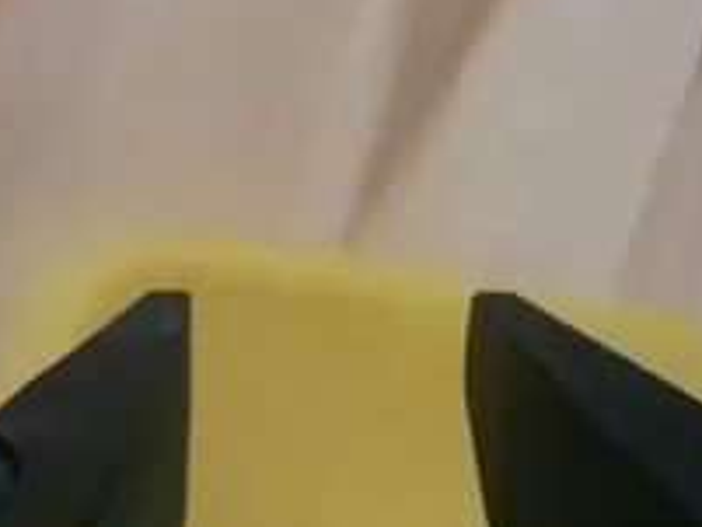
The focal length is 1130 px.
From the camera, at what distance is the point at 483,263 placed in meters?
0.266

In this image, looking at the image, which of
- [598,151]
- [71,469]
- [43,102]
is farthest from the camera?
[598,151]

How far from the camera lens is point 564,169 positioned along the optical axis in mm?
272

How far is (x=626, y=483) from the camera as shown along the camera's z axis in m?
0.078

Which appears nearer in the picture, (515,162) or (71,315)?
(71,315)

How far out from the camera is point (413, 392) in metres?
0.261

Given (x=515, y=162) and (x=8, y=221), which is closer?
(x=8, y=221)

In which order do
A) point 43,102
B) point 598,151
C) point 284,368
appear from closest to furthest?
point 43,102
point 284,368
point 598,151

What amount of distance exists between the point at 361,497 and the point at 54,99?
0.111 meters

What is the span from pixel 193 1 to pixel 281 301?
66 mm

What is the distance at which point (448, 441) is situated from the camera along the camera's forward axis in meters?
0.267

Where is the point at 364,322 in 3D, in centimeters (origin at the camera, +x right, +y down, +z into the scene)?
(0.2, 1.3, 25.4)

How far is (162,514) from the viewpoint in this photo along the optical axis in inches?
3.38

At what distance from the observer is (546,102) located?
26.8 cm

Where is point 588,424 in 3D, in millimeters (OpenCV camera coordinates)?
(16, 11, 83)

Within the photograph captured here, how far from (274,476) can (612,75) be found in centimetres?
12.3

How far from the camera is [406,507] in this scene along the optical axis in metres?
0.264

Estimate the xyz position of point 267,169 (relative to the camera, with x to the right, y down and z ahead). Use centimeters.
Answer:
(-1.8, -2.0, 24.0)

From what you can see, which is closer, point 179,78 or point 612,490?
point 612,490

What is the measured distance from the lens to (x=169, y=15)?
22.6 cm

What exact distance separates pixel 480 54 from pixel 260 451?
3.99 inches

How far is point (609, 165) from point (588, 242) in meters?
0.019
